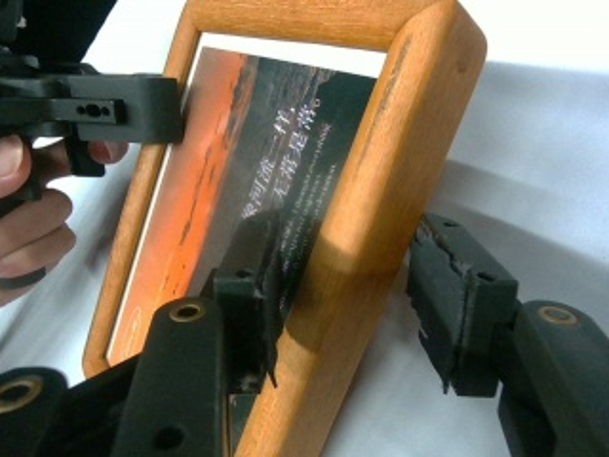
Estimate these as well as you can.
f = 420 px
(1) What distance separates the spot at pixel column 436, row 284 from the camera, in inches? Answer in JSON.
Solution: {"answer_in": 3.2}
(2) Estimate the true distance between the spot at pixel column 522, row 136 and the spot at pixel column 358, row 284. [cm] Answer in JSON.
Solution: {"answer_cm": 7.2}
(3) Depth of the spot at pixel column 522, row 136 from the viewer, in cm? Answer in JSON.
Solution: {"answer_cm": 12.6}
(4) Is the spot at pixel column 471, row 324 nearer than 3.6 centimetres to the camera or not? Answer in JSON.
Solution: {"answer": false}
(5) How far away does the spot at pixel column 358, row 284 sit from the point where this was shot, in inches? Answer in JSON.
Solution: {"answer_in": 4.0}
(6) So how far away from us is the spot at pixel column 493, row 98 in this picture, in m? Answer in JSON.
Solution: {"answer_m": 0.136}
